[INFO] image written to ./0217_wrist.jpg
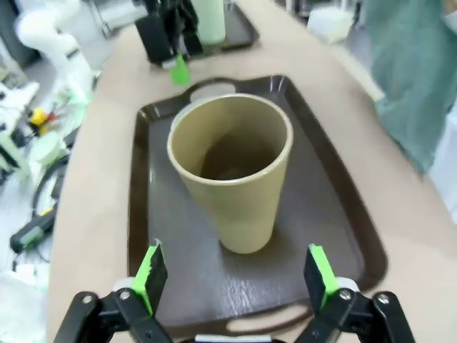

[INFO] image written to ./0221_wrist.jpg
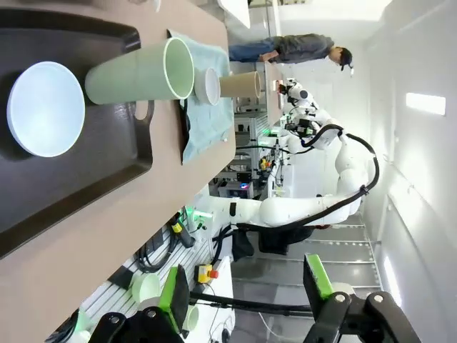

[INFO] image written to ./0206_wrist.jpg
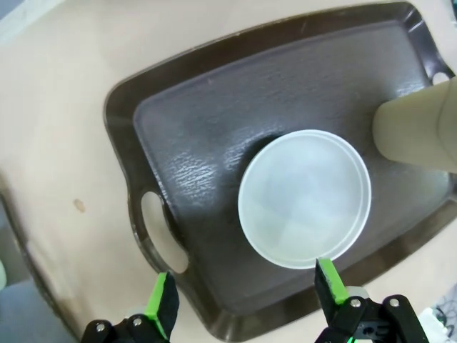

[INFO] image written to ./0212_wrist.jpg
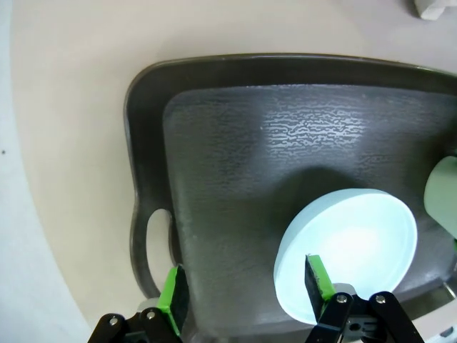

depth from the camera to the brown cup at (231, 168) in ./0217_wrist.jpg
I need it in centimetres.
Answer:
Maybe 27.2 cm.
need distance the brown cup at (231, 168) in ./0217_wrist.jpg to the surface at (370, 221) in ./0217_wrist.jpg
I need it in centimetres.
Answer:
17.1 cm or so.
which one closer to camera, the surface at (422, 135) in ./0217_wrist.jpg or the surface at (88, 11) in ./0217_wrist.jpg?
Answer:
Should be the surface at (422, 135) in ./0217_wrist.jpg.
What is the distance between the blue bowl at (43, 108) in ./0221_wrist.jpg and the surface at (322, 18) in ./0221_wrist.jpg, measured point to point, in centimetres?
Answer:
Somewhere around 547.2 cm.
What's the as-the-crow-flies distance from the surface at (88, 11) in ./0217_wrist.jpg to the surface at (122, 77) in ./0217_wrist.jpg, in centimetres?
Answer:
I'd say 400.0 cm.
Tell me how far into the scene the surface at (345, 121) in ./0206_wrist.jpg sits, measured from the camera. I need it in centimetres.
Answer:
Roughly 24.7 cm.
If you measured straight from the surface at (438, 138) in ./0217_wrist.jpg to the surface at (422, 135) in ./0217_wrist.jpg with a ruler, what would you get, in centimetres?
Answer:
Roughly 2.6 cm.
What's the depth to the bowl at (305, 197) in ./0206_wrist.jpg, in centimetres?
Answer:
About 22.2 cm.
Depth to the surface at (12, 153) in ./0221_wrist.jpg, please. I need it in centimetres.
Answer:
25.2 cm, roughly.
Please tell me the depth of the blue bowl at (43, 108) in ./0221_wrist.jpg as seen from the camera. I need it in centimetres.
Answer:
Its depth is about 26.8 cm.
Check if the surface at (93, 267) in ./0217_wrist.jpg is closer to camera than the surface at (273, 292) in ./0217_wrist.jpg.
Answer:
No
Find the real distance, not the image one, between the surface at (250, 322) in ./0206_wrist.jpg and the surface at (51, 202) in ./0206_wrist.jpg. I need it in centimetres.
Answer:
Around 24.6 cm.
